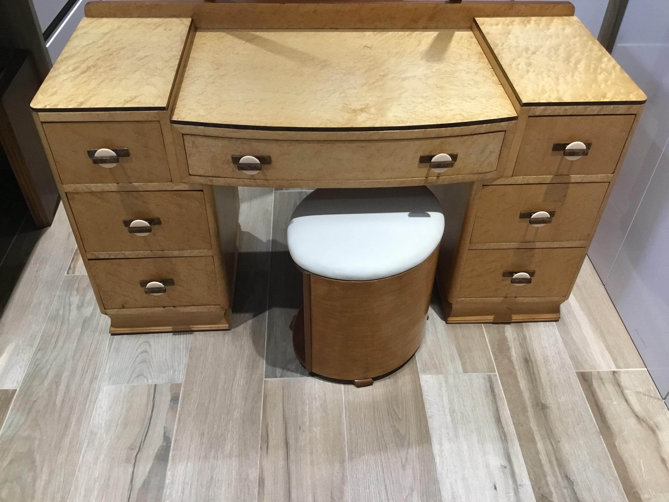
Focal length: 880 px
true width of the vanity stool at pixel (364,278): 0.35 meters
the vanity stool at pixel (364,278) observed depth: 2.13 meters
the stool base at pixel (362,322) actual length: 0.39 meters
